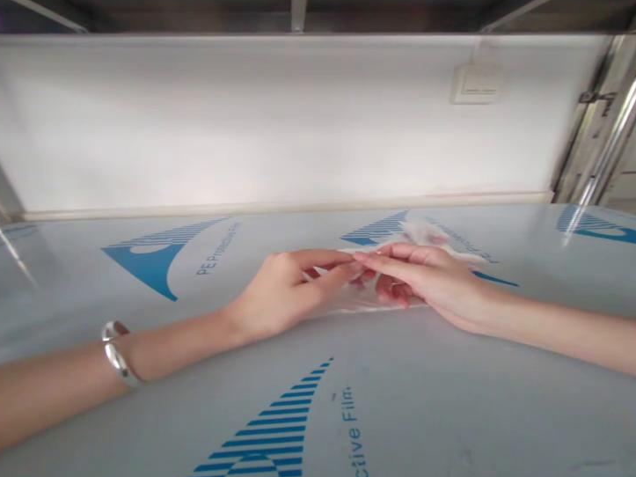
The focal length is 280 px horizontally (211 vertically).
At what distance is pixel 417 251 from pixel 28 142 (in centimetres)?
74.0

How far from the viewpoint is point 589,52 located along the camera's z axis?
0.503 meters

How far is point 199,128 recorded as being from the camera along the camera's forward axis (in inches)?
20.87

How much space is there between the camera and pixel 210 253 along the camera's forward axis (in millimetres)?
389

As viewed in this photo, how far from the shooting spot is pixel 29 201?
0.556 m

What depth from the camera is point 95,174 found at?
55.0 centimetres

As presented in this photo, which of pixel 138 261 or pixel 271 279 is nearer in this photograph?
pixel 271 279

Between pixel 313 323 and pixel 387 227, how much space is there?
0.285 metres

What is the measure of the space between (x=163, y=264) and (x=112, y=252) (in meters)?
0.102

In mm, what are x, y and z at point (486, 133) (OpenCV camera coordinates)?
(364, -301, 574)

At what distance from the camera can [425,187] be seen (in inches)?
24.61

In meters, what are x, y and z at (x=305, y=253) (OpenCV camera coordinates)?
(-0.011, 0.015, 0.237)

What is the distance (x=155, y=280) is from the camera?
1.065ft

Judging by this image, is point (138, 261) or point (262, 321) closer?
point (262, 321)

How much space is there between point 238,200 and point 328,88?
355 mm

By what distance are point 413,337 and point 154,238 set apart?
1.348ft

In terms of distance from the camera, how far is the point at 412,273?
0.229 metres

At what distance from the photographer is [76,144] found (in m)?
0.522

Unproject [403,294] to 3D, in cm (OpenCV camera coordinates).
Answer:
(7.9, 6.8, 27.1)

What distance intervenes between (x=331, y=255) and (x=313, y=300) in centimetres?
5.4
